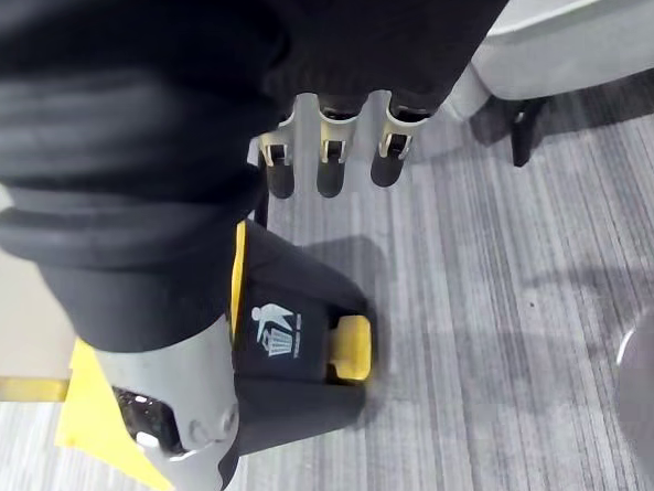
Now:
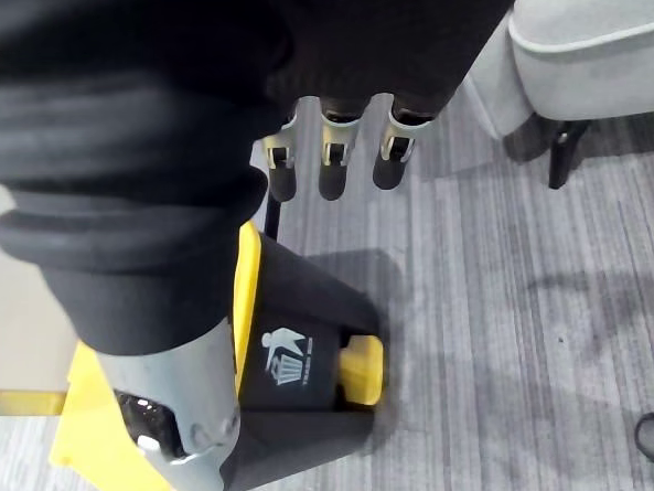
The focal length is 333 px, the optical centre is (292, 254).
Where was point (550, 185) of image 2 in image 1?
[515, 164]
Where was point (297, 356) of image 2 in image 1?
[286, 331]
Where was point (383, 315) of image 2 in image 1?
[369, 296]
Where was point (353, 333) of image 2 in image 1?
[342, 314]
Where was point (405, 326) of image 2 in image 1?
[390, 304]
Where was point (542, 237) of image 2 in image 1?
[510, 212]
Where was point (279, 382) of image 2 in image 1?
[270, 353]
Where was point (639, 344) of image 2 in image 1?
[602, 302]
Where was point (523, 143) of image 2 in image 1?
[489, 126]
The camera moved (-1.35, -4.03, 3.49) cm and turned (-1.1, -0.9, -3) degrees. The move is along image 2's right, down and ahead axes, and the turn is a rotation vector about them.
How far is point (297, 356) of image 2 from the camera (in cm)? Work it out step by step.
In image 1: (286, 331)
Lens distortion: small
With the camera's turn undone = (286, 331) rotated by (1.1, 0.9, 3) degrees = (287, 324)
Disparity in y = 324 - 356 = -32 px
Pixels from centre = 324 - 254 = 70 px
Depth = (focal length * move down - pixels from centre * move ahead) / disparity = (333 * (-4.03) - 70 * 3.49) / (-32) = (-1341.99 - 244.3) / (-32) = -1586.29 / (-32) = 49.6 cm
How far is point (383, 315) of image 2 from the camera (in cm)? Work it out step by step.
In image 1: (369, 296)
Lens distortion: small
With the camera's turn undone = (369, 296) rotated by (1.1, 0.9, 3) degrees = (372, 294)
Disparity in y = 294 - 315 = -21 px
Pixels from centre = 294 - 254 = 40 px
Depth = (focal length * move down - pixels from centre * move ahead) / disparity = (333 * (-4.03) - 40 * 3.49) / (-21) = (-1341.99 - 139.6) / (-21) = -1481.59 / (-21) = 70.6 cm
